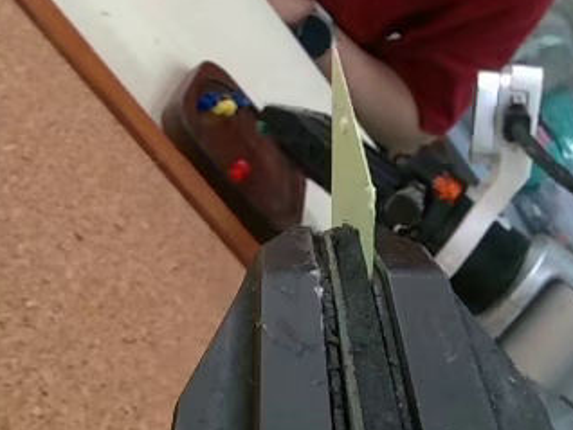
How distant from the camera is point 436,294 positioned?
0.252 ft

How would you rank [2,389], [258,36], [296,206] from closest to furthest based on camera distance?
[2,389] → [296,206] → [258,36]

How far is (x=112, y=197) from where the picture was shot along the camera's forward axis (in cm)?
24.1

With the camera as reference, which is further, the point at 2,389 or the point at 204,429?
the point at 2,389

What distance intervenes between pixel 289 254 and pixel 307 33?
664 millimetres

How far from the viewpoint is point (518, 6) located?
0.75 meters

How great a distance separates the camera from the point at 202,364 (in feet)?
0.23

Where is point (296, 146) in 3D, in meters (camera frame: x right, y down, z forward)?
(0.005, -0.035, 0.366)

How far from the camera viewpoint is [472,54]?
0.78 meters

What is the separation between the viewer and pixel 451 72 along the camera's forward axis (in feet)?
2.60

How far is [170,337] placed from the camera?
22.6 cm

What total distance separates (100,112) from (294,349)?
21.4 cm

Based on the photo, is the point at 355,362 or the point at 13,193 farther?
the point at 13,193

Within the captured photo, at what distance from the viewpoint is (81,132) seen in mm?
246

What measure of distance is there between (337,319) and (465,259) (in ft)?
0.86

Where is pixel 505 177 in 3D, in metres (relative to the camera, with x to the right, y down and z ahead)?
(0.098, -0.017, 0.322)

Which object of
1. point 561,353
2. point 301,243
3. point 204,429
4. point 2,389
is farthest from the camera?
point 561,353

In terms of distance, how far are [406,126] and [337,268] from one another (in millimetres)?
769

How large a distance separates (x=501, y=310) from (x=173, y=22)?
23.5 centimetres

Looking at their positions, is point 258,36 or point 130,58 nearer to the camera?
point 130,58

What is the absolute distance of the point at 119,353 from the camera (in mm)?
203

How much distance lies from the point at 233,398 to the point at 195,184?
9.12 inches

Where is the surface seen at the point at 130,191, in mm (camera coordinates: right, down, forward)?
(-55, -8, 251)
